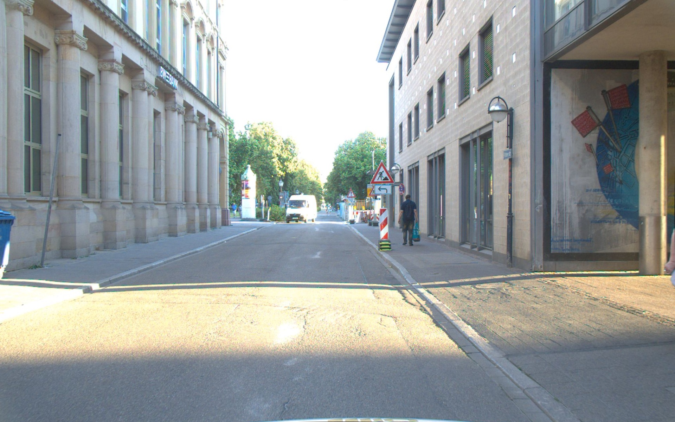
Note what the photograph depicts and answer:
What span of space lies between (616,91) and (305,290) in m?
7.57

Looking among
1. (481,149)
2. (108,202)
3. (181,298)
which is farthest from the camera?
(108,202)

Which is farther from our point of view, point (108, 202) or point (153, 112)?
point (153, 112)

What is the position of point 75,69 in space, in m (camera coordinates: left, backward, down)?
(7.44, -15.80, -3.67)

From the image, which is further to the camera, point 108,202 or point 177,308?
point 108,202

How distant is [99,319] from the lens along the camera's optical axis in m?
8.03

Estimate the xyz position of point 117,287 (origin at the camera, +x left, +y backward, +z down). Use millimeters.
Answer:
(4618, -11628, 1551)

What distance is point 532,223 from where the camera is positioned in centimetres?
1198

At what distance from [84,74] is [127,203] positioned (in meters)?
4.85

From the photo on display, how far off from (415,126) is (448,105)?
25.5ft

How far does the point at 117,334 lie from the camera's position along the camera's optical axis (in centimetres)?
702

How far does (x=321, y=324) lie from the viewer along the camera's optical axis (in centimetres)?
747

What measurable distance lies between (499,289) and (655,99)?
4911 mm

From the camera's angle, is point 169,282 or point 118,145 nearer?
point 169,282

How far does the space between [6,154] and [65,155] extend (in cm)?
330

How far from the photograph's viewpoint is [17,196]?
12.8 metres

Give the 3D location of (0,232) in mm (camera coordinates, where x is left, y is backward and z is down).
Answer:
(6513, -10807, 460)

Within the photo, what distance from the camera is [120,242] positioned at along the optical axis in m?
18.8

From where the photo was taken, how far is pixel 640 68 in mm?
11526

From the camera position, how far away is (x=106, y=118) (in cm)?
1864

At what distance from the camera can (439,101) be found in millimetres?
21992

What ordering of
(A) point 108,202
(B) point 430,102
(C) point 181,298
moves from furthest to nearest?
1. (B) point 430,102
2. (A) point 108,202
3. (C) point 181,298

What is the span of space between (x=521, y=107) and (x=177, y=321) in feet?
28.4
